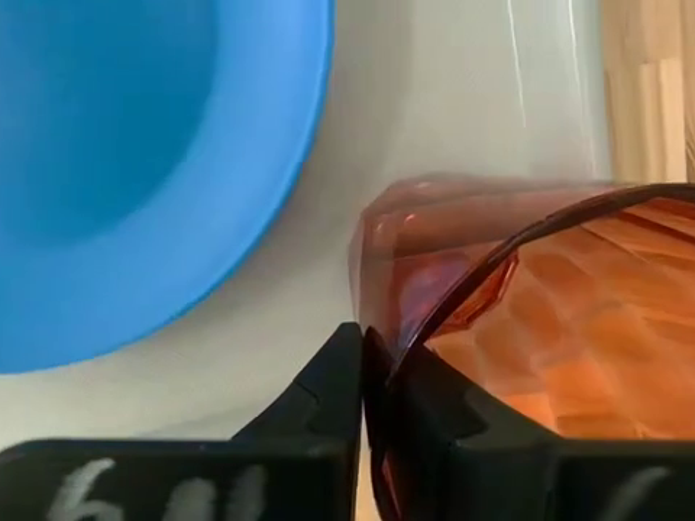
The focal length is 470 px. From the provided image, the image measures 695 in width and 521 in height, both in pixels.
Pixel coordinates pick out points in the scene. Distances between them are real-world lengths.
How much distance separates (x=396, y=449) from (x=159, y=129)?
0.455 ft

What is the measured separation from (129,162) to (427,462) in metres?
0.150

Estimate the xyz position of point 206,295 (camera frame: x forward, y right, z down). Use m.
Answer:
(0.173, -0.053, 0.013)

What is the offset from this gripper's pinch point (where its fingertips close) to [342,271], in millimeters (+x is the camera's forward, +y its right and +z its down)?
(82, -8, -15)

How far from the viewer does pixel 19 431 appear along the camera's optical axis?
0.602 ft

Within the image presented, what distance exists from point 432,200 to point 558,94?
2.58 inches

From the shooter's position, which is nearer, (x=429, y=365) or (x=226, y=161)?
(x=429, y=365)

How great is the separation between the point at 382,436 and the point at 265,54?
13.5 cm

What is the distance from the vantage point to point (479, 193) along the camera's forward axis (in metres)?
0.192

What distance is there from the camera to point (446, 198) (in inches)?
7.52

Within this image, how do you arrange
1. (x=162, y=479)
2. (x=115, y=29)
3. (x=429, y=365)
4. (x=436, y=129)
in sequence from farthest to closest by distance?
1. (x=436, y=129)
2. (x=115, y=29)
3. (x=429, y=365)
4. (x=162, y=479)

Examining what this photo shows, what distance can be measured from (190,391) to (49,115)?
4.64 inches

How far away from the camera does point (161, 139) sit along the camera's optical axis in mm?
167

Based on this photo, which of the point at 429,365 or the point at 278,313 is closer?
the point at 429,365

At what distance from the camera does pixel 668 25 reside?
192 millimetres

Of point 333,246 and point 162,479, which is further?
point 333,246

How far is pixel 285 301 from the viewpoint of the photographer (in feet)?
0.626

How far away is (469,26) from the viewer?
17.9cm

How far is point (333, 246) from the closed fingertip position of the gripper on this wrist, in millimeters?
84

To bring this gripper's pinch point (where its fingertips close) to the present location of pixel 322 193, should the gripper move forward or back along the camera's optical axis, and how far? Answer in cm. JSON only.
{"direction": "forward", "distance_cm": 7.5}

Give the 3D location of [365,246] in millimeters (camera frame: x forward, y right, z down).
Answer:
(190, 7, -6)

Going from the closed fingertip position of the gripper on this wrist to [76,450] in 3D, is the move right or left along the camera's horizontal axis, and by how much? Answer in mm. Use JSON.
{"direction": "left", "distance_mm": 26}

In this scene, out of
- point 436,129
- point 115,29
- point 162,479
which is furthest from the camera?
point 436,129

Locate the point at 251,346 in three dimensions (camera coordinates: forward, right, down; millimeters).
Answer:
(192, -40, 36)

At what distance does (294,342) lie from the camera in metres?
0.195

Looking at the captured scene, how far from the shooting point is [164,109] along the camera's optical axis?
16.6 cm

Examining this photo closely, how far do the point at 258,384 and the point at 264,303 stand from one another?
0.035 meters
